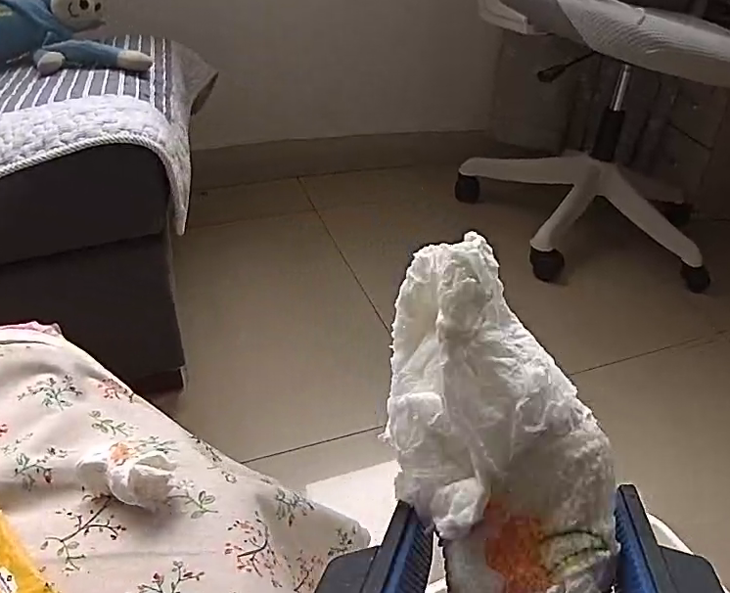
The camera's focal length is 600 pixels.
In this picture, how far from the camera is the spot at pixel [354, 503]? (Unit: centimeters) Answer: Depth: 67.2 cm.
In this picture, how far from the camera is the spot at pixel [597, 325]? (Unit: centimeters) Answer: Depth: 96.2 cm.
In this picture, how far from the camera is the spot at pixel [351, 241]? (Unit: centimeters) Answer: Depth: 114.2 cm.
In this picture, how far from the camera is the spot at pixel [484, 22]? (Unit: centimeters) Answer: Depth: 128.6 cm.
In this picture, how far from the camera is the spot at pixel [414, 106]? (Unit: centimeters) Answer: Depth: 137.2 cm.
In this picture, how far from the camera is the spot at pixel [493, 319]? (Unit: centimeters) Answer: Depth: 10.2 cm.
